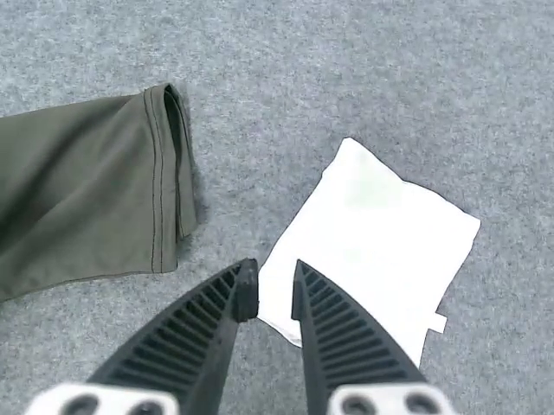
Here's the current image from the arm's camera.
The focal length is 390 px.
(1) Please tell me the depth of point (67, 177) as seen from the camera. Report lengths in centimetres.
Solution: It's roughly 31.3 centimetres from the lens.
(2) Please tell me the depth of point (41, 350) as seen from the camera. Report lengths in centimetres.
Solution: It's roughly 29.3 centimetres from the lens.
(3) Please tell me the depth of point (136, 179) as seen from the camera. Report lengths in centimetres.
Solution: It's roughly 31.6 centimetres from the lens.
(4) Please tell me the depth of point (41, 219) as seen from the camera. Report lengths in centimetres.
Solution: It's roughly 29.7 centimetres from the lens.
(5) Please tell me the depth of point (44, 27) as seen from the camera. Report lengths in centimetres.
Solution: It's roughly 34.0 centimetres from the lens.
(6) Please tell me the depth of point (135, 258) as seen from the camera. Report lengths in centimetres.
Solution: It's roughly 30.5 centimetres from the lens.
